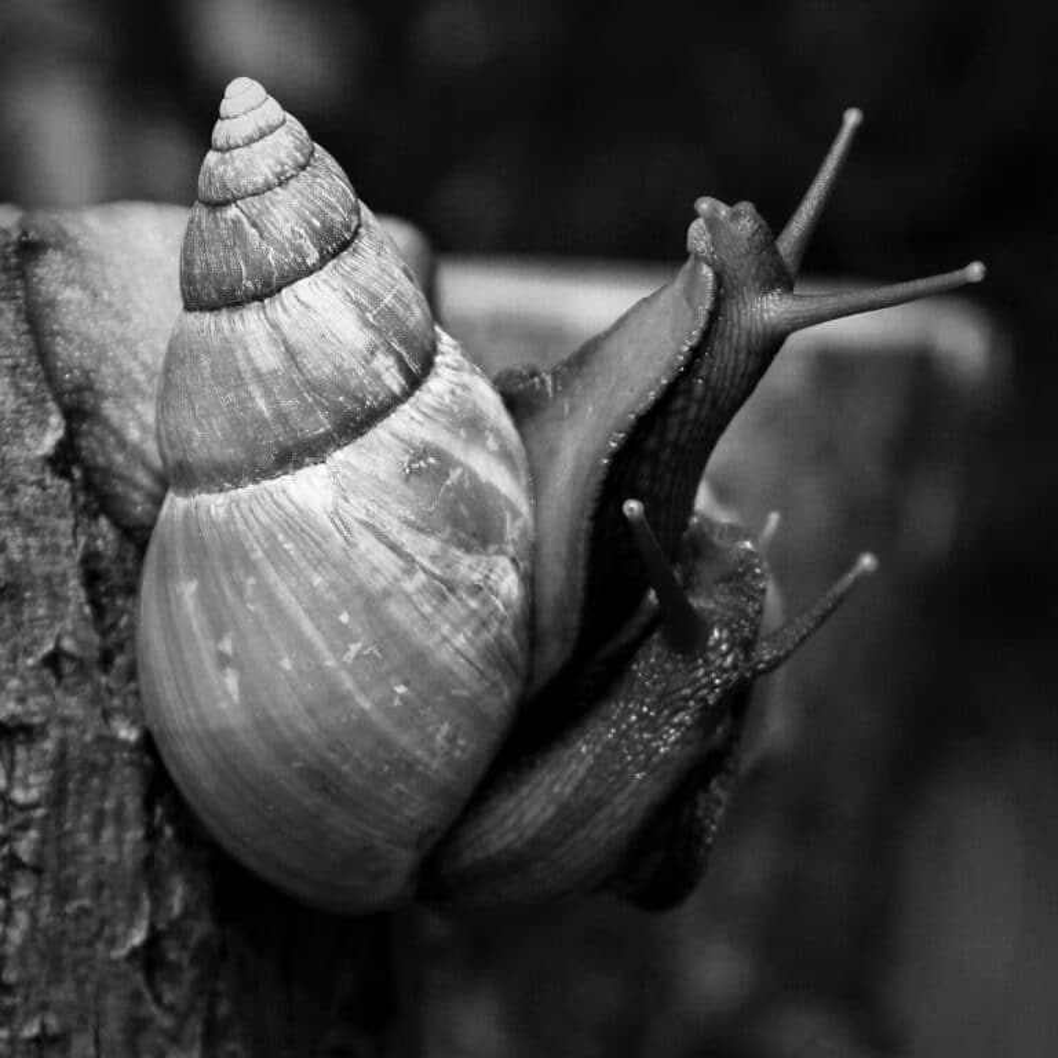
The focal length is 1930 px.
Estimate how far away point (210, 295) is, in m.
0.23
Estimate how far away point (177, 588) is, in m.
0.23
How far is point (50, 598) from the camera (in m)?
0.24
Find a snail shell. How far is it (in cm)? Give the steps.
Location: (324, 533)
Edge pixels: (255, 86), (358, 905)
Apparent size = √((358 − 255)² + (905 − 86)²) = 825 px
Actual size ≈ 9.7 cm
Distance = focal length × actual size ÷ apparent size = 1930 × 9.7 ÷ 825 = 22.7 cm
